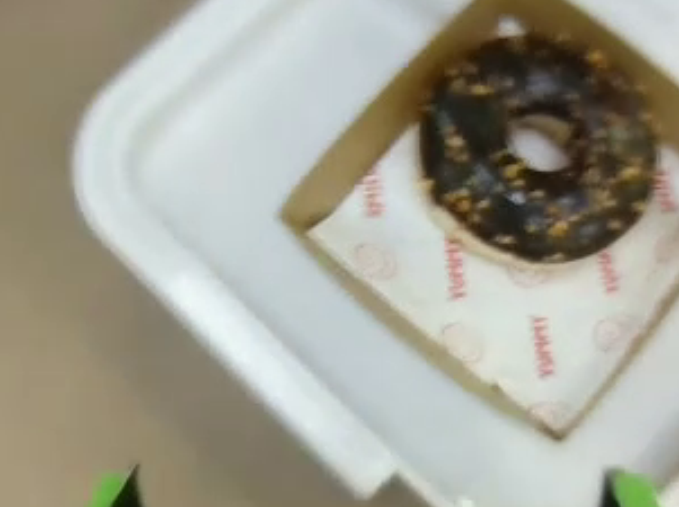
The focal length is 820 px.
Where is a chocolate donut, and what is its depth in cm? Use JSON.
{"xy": [542, 215], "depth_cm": 28.4}
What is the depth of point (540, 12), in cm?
31.1
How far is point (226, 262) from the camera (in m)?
0.307
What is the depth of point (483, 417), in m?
0.299
